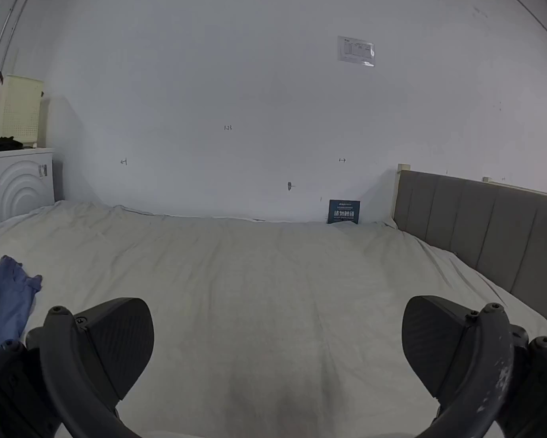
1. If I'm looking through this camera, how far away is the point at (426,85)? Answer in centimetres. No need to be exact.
100cm.
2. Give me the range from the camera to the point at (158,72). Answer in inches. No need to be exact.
39in.
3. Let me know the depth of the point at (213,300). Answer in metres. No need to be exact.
0.48m.
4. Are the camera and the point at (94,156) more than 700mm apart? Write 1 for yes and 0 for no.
1
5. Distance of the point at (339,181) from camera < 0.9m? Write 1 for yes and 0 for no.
0
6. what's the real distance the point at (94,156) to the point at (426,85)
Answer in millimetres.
2158mm.
